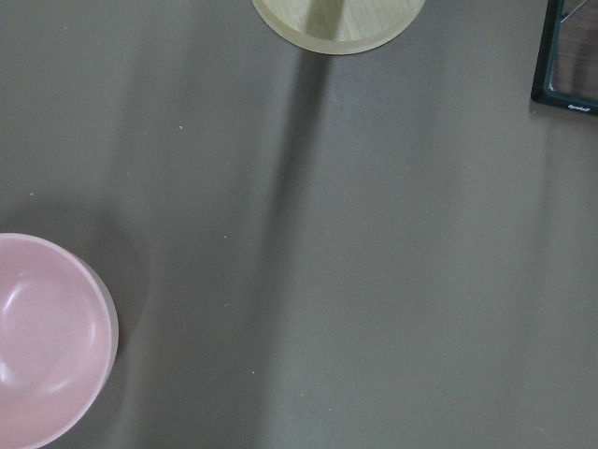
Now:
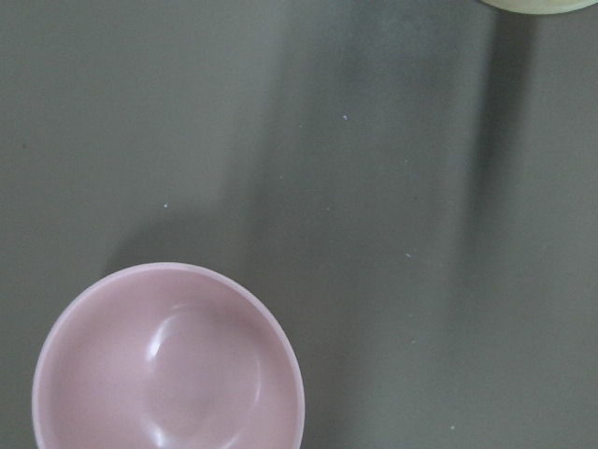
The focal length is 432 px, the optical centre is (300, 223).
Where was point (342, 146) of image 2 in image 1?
[177, 149]
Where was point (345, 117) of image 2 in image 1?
[181, 127]
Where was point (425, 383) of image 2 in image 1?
[233, 336]
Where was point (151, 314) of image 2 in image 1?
[11, 279]
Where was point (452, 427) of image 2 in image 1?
[252, 371]
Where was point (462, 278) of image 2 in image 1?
[265, 254]
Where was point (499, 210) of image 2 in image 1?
[295, 202]
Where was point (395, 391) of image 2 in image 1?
[210, 343]
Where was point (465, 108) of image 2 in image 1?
[273, 124]
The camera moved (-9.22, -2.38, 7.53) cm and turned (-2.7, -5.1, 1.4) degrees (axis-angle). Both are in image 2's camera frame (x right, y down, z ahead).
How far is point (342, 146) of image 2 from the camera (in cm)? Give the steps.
In image 1: (177, 149)
Lens distortion: small
Corrected for the turn = (177, 149) rotated by (2.7, 5.1, -1.4) degrees = (215, 132)
Shift in x = 215 - 342 = -127 px
Pixels from centre = 215 - 300 = -85 px
Depth = (focal length * move right - pixels from centre * move ahead) / shift = (432 * (-9.22) - (-85) * 7.53) / (-127) = (-3983.04 - (-640.05)) / (-127) = -3342.99 / (-127) = 26.3 cm
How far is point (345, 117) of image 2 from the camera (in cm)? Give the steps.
In image 1: (181, 127)
Lens distortion: small
Corrected for the turn = (181, 127) rotated by (2.7, 5.1, -1.4) degrees = (218, 110)
Shift in x = 218 - 345 = -127 px
Pixels from centre = 218 - 300 = -82 px
Depth = (focal length * move right - pixels from centre * move ahead) / shift = (432 * (-9.22) - (-82) * 7.53) / (-127) = (-3983.04 - (-617.46)) / (-127) = -3365.58 / (-127) = 26.5 cm
